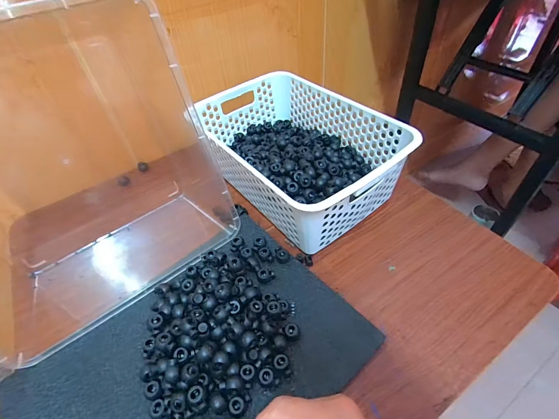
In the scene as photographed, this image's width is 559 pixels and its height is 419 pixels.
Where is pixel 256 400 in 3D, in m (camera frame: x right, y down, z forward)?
(-0.023, 0.185, 0.295)

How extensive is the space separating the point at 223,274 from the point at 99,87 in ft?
1.174

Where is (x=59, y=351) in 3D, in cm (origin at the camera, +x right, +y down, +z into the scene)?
(-24.7, 16.0, 34.3)

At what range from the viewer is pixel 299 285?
0.376 metres

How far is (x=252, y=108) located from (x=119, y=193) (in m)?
0.280

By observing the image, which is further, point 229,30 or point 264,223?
point 229,30

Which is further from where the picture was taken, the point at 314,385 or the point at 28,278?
the point at 28,278

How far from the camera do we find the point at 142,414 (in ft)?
0.964

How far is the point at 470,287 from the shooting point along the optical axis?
0.369 m

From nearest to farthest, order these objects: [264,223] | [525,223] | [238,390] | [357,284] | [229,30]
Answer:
[238,390], [357,284], [264,223], [229,30], [525,223]

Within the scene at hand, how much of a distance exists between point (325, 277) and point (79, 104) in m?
0.458

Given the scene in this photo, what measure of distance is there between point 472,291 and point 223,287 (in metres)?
0.295

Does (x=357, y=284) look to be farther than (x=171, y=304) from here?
Yes

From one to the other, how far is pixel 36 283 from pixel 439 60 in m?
1.066

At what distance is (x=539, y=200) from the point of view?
3.435 feet

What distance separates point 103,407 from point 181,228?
24.3 cm

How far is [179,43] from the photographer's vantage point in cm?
50.0

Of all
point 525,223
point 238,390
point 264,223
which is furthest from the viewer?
point 525,223

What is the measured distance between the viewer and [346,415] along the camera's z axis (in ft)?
0.608

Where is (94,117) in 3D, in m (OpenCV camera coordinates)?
(-0.304, -0.151, 0.502)

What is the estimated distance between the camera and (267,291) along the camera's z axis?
37.5 centimetres

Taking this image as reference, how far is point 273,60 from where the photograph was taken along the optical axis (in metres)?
0.600

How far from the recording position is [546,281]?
36.6cm
